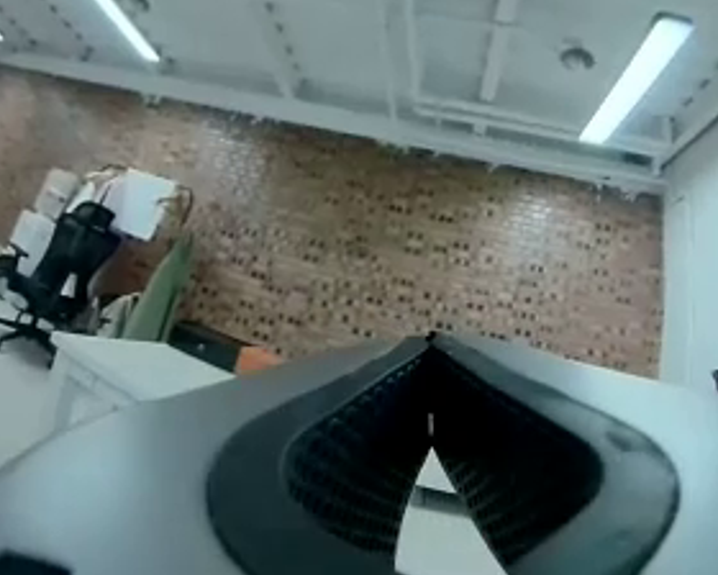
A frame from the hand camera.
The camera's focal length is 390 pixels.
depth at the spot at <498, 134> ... 285.6 cm
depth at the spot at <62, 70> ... 380.0 cm
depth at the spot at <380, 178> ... 302.3 cm
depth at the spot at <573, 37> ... 178.1 cm
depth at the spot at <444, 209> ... 290.4 cm
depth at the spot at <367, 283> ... 293.5 cm
